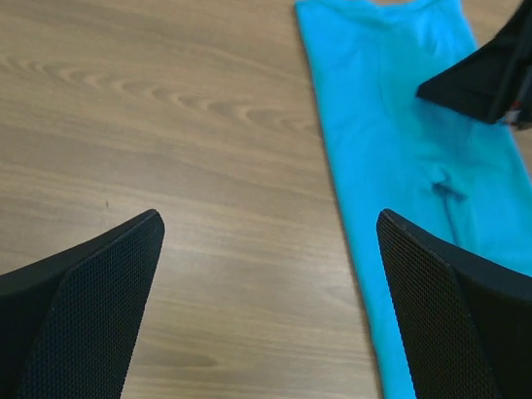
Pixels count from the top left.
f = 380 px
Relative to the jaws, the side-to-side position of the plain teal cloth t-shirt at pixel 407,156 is 13.1 cm to the right.
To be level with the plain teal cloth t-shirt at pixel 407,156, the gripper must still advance 17.4 cm.
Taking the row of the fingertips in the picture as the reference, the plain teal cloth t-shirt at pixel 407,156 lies above it.
